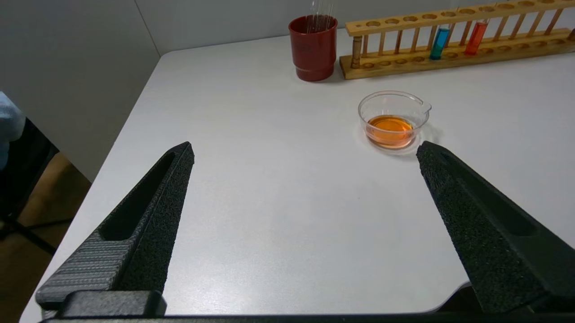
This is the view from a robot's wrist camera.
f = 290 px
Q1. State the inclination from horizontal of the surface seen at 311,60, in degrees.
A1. 90

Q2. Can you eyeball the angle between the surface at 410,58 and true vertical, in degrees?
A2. 89

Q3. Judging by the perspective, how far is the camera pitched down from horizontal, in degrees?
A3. 47

